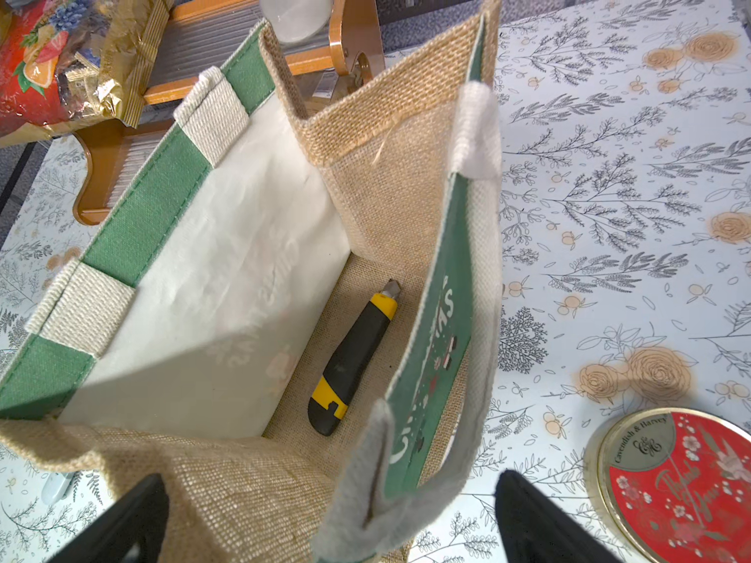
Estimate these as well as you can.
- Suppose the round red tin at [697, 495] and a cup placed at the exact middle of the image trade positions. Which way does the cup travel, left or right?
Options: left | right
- right
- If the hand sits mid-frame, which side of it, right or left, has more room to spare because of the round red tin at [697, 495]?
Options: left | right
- left
